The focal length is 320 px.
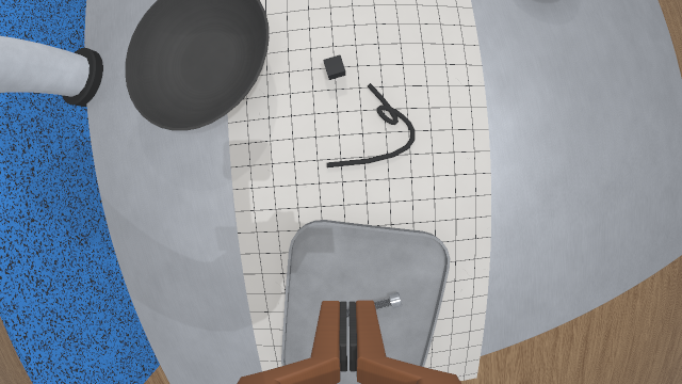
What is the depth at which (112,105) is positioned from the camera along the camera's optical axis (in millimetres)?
359

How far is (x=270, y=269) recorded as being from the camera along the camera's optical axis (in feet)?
1.237

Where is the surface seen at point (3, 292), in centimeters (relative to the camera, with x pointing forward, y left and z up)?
(23.3, 45.5, -13.6)

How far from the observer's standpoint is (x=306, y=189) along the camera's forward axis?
1.199ft

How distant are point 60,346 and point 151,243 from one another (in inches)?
9.69

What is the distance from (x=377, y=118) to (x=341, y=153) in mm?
58

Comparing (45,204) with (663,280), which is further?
(663,280)

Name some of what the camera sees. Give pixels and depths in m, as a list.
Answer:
- bolt (386,303): 0.362 m
- tray (364,274): 0.372 m
- bowl (195,60): 0.347 m
- block (335,67): 0.330 m

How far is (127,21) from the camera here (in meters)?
0.346

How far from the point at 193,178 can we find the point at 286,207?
0.412 ft

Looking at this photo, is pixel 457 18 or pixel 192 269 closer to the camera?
pixel 457 18

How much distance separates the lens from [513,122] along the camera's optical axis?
351 mm

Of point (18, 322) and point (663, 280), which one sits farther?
point (663, 280)

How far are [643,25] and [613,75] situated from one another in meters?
0.171

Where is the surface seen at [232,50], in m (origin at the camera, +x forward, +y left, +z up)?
(0.346, 0.133, 0.173)

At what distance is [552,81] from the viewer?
34.3cm

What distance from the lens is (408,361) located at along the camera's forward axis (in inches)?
15.13

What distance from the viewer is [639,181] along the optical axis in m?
0.353
